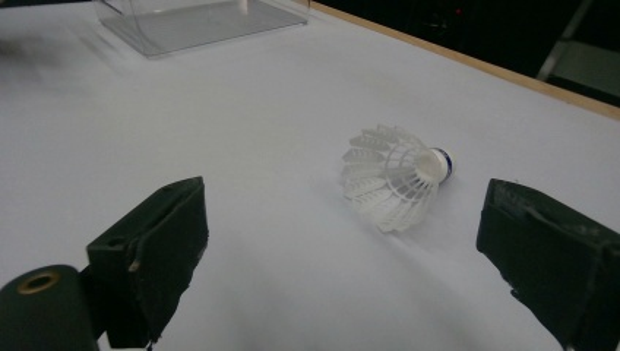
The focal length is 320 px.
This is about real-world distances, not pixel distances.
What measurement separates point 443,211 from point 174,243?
18.2 centimetres

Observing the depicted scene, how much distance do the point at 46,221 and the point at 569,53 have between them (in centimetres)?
179.9

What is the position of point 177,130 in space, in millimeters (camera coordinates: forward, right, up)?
(255, -106, 36)

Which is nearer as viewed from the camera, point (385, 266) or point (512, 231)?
point (512, 231)

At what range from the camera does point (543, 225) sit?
0.224ft

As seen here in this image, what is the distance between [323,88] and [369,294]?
0.224m

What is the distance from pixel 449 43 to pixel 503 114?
5.225 ft

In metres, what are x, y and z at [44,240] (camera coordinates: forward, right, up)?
(0.173, -0.145, -0.036)

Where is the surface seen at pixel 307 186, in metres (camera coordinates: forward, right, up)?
(0.218, -0.001, -0.008)

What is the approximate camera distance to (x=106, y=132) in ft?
0.812

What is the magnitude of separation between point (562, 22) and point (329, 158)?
160.6cm

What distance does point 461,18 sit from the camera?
1569 millimetres

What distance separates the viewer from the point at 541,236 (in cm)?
6.9

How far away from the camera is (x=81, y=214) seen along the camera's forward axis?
0.188 m

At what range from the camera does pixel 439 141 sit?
0.270 meters

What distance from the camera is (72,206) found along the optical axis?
192mm

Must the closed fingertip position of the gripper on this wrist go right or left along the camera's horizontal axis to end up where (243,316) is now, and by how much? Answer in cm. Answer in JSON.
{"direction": "left", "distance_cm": 4.0}

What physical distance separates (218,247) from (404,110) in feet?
0.714

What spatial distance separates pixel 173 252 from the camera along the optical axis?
71 millimetres

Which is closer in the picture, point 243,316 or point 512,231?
point 512,231

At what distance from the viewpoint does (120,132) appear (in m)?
0.249

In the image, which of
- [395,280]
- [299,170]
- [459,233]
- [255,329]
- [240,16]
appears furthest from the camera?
[240,16]

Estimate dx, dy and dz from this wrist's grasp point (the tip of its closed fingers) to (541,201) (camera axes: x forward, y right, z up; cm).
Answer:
(-3.8, 4.6, 0.0)

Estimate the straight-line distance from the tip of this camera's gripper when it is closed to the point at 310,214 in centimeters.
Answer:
8.9

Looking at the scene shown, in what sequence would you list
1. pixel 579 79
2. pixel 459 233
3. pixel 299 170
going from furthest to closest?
pixel 579 79, pixel 299 170, pixel 459 233

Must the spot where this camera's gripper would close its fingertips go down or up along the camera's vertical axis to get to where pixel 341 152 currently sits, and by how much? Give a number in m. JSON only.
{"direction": "up", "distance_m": 0.024}
